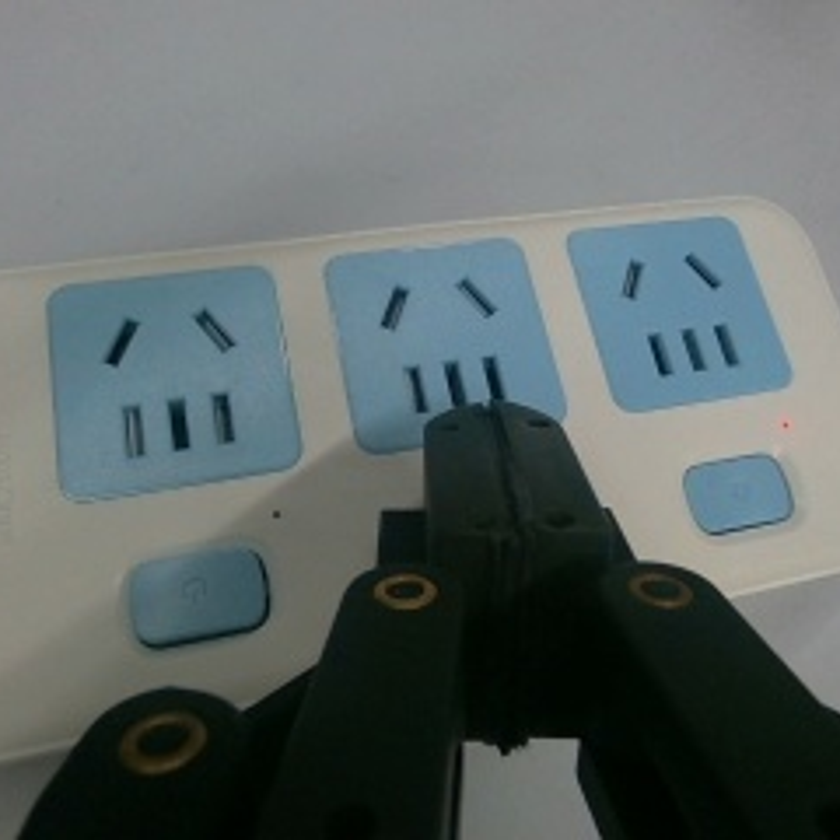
The photo places the power strip located at column 113, row 435 at a depth of 0.11 m.
The physical width of the blue button located at column 740, row 495 comes out to 0.01 m.
The z-distance from the camera to the blue button located at column 740, row 495 is 0.12 m.
